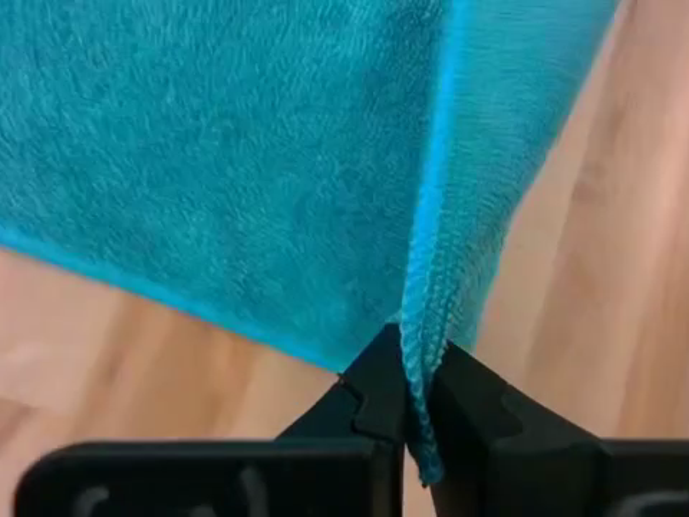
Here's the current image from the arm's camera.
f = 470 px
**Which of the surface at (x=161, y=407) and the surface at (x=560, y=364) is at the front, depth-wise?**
The surface at (x=161, y=407) is in front.

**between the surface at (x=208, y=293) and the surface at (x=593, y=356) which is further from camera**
The surface at (x=593, y=356).

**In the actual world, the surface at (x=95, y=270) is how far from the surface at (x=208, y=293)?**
Around 3.2 centimeters, point to point.

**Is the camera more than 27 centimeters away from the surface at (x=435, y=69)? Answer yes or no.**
No.

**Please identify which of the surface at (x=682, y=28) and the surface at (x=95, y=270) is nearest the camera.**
The surface at (x=95, y=270) is closer.

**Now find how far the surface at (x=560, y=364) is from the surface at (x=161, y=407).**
Around 13.4 centimeters.

